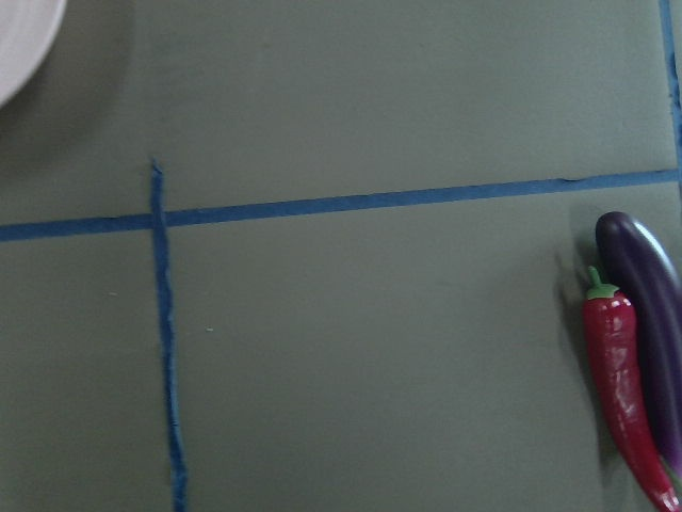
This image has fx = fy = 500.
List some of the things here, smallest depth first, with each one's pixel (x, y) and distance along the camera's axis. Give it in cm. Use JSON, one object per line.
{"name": "white plate", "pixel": [29, 29], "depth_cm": 29.6}
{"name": "red chili pepper", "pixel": [609, 316], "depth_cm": 34.5}
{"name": "purple eggplant", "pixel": [633, 259], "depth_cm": 34.8}

